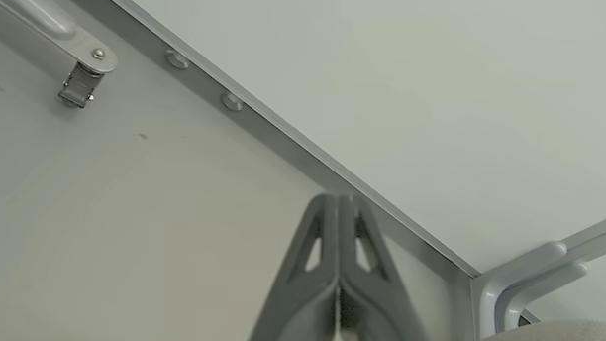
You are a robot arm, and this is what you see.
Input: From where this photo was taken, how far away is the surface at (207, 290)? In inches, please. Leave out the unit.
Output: 24.7
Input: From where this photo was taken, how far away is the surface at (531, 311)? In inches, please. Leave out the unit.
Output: 37.6
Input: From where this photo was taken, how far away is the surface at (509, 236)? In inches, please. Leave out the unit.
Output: 33.3
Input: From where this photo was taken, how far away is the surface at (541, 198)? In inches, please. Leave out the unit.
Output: 30.8
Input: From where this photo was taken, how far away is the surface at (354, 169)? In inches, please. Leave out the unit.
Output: 32.4
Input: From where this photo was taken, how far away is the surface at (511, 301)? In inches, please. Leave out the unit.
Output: 35.7
